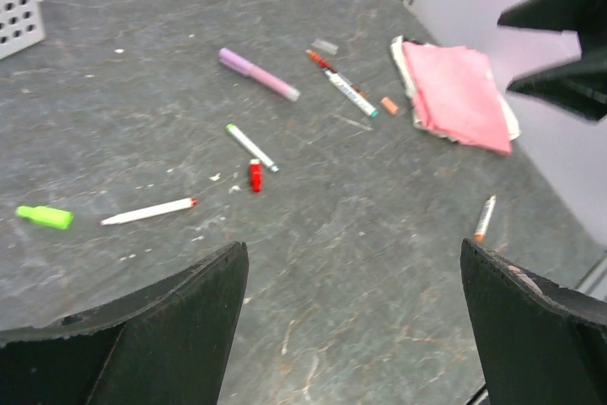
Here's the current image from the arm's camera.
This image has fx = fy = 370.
the green cap observed depth: 12.0 in
the green cap lateral displacement: left by 10.3 in
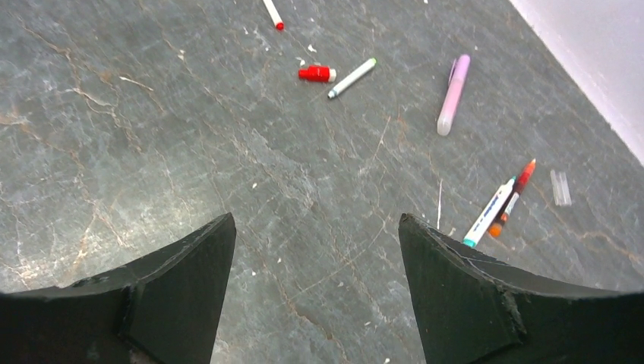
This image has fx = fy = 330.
the red-orange pen at (512, 199) observed depth: 13.9 in
the purple pen at (453, 94) lateral displacement: right by 6.1 in
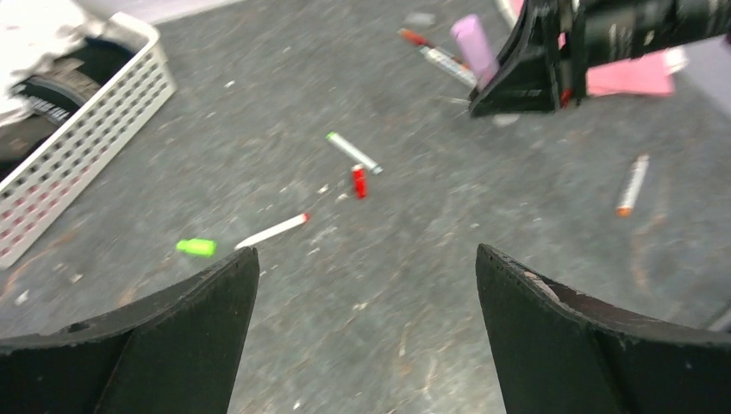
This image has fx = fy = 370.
the green-tipped pen at (353, 153) observed depth: 18.1 in
the green cap at (196, 247) lateral displacement: left by 7.0 in
